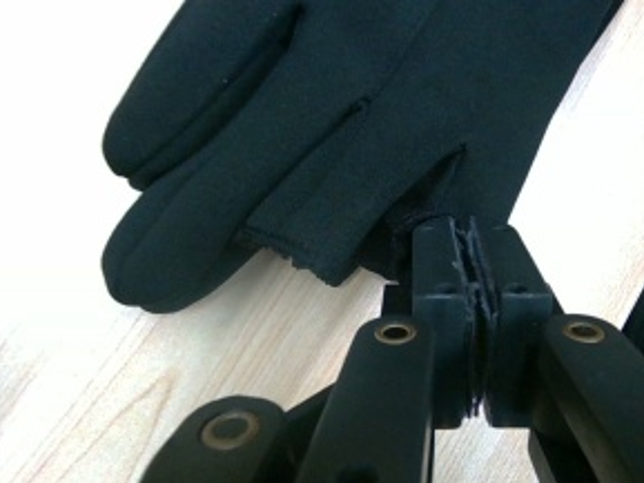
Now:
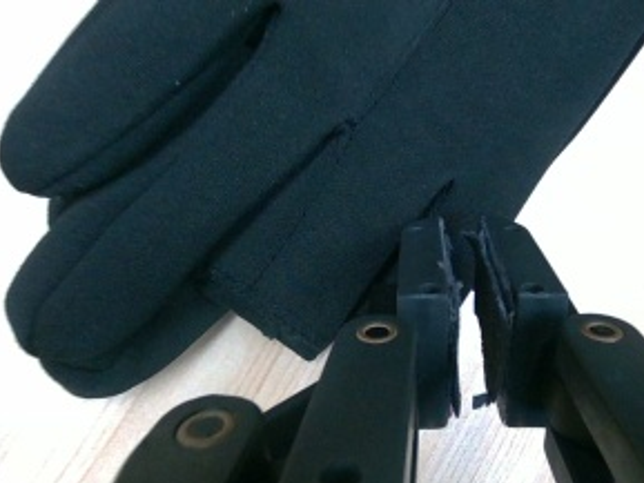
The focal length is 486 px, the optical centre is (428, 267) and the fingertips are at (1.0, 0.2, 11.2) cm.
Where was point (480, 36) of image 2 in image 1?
[477, 15]
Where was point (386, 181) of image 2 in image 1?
[398, 146]
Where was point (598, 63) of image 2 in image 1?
[575, 39]
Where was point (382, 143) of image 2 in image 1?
[394, 114]
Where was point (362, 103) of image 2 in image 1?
[375, 81]
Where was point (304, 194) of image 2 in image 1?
[326, 159]
